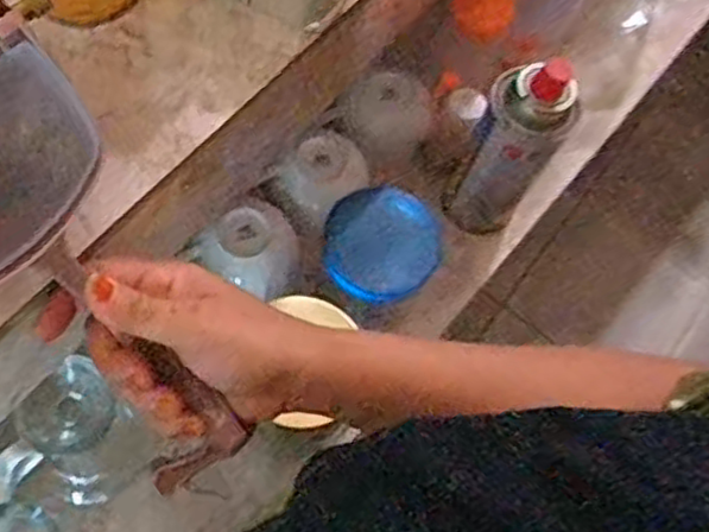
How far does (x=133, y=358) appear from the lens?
1.273ft

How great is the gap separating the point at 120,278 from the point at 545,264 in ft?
5.189

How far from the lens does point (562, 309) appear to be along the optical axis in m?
1.914

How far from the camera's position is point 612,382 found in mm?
433

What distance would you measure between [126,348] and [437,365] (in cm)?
15.5

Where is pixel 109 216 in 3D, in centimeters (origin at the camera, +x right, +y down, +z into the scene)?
(-12.1, -2.4, 39.3)

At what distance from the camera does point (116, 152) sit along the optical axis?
1.353ft

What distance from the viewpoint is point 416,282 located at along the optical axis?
0.660 meters

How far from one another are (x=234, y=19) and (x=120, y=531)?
396 mm

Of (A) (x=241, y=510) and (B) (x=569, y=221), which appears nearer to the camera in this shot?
(A) (x=241, y=510)

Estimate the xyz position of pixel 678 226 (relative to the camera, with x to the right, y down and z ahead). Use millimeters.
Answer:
(644, -82, 1757)

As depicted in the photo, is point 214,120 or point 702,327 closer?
point 214,120

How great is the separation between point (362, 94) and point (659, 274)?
4.124ft

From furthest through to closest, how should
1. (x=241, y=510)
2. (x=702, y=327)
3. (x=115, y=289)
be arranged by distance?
(x=702, y=327) > (x=241, y=510) > (x=115, y=289)

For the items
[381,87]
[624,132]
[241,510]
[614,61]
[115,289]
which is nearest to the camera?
[115,289]

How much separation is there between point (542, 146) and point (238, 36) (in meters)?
0.267

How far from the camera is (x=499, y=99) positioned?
0.624 m

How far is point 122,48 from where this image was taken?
1.429ft

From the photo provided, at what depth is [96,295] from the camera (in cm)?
36.2

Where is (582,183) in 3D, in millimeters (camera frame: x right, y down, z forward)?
(453, -168, 1734)

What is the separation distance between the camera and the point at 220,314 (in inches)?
14.94

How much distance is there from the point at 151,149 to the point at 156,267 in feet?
0.217

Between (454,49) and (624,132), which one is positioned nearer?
(454,49)
